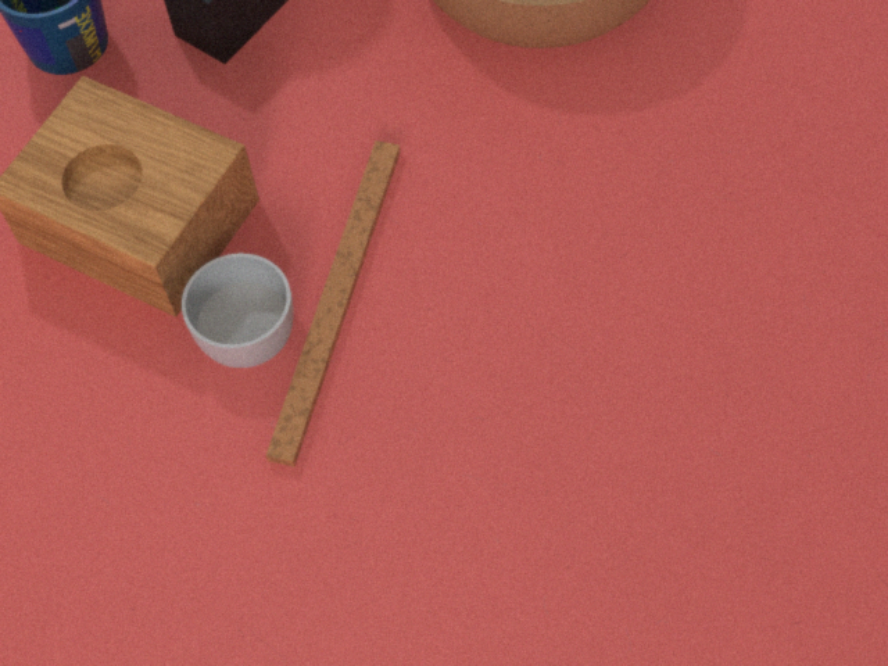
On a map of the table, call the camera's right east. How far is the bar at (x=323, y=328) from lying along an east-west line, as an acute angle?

75 degrees

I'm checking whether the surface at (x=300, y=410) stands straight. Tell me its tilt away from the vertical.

89 degrees

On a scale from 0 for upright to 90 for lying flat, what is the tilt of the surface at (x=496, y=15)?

4 degrees

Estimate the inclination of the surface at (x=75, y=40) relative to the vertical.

6 degrees

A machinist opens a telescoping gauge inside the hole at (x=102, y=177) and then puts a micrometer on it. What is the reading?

1.3 in

